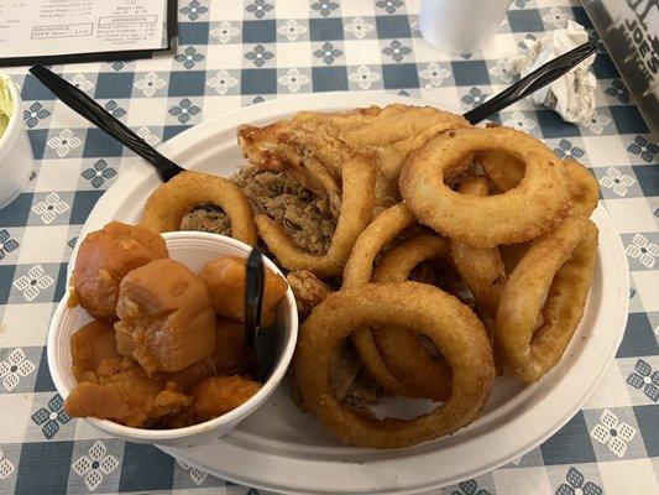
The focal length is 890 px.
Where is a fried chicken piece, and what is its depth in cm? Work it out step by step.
Location: (341, 141)
Opposite edges: (245, 154), (467, 124)
Apparent size = √((467 − 245)² + (154 − 124)²) = 224 px
Physical size ≈ 12.4 cm
Depth = focal length × physical size ÷ apparent size = 890 × 12.4 ÷ 224 = 49.3 cm
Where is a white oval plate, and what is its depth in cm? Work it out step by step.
Location: (303, 439)
Opposite edges: (92, 213), (548, 436)
Apparent size = √((548 − 92)² + (436 − 213)²) = 508 px
Physical size ≈ 25.7 cm
Depth = focal length × physical size ÷ apparent size = 890 × 25.7 ÷ 508 = 45.0 cm
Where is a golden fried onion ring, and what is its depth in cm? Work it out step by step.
Location: (407, 314)
Opposite edges: (296, 357), (491, 361)
Apparent size = √((491 − 296)² + (361 − 357)²) = 195 px
Physical size ≈ 9.4 cm
Depth = focal length × physical size ÷ apparent size = 890 × 9.4 ÷ 195 = 42.9 cm
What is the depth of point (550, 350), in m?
0.448
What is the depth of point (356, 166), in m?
0.475
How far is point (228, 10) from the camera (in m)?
0.673
